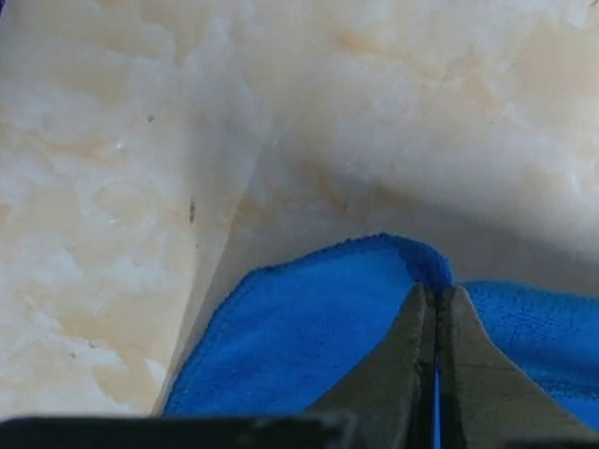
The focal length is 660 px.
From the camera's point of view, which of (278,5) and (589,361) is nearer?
(278,5)

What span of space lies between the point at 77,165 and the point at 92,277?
37mm

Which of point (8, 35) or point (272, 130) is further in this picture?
point (272, 130)

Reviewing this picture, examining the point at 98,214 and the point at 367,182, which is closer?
the point at 98,214

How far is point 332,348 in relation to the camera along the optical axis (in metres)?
0.255

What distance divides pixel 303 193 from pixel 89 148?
0.072m

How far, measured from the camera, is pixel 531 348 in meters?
0.273

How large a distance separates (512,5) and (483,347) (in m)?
0.194

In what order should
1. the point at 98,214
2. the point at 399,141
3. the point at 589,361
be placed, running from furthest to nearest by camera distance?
the point at 589,361 → the point at 399,141 → the point at 98,214

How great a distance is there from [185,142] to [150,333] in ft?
0.225

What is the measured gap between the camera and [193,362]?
25.0cm

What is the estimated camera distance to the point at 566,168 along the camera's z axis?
0.921 ft

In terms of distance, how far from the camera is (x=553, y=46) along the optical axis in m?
0.263

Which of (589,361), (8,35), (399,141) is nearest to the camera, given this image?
(8,35)

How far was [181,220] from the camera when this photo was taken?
0.239 m

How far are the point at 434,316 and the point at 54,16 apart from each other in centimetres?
15.4

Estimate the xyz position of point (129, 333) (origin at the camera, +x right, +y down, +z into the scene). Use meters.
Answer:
(-0.057, 0.038, 0.245)

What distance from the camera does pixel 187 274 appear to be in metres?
0.245

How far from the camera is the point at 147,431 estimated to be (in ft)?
0.117

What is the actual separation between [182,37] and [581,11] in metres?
0.163

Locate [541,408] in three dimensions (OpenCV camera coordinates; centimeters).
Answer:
(3.0, 2.3, 7.7)

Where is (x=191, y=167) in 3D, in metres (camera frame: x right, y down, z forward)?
(-0.035, -0.019, 0.235)

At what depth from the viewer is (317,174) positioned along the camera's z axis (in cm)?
24.8
